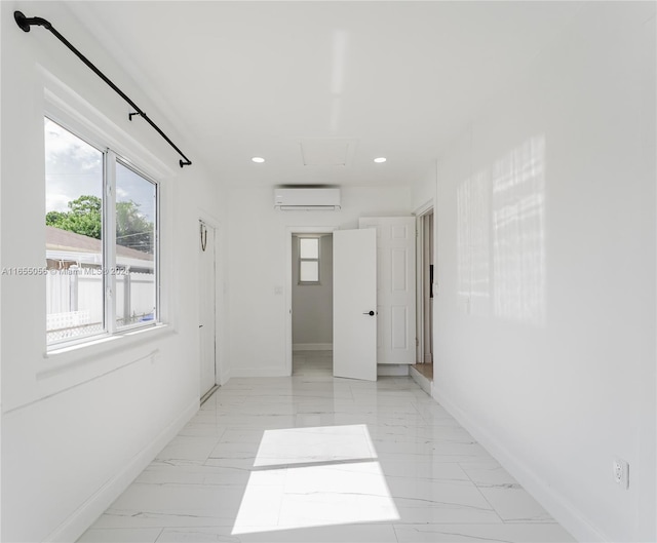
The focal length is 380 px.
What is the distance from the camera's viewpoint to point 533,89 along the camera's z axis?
2.21m

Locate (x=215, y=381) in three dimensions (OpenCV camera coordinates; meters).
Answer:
(-1.38, 1.34, 4.61)

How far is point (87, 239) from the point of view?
2.14 m

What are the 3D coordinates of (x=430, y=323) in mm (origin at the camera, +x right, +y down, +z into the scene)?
(1390, 712, 5148)

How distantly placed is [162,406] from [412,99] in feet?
9.60

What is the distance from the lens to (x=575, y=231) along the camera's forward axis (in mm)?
1837

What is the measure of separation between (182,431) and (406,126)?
3177 mm

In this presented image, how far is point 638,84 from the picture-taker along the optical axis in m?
1.49

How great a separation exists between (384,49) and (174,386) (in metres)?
2.89

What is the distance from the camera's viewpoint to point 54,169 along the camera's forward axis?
188cm

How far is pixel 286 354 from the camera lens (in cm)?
515

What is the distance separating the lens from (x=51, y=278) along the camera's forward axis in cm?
181

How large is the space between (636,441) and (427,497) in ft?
3.77

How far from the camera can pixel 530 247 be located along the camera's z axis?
223 cm

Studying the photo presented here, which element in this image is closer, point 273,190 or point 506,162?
point 506,162

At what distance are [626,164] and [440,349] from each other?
107 inches

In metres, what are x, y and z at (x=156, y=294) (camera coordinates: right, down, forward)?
(-1.40, 0.18, 3.08)

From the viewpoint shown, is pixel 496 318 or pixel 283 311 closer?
pixel 496 318

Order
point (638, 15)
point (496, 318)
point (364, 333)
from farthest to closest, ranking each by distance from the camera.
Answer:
1. point (364, 333)
2. point (496, 318)
3. point (638, 15)

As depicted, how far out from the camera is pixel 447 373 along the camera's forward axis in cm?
376

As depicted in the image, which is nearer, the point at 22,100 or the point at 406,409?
the point at 22,100

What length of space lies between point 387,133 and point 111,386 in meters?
2.79

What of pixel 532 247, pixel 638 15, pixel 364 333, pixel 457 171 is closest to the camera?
pixel 638 15
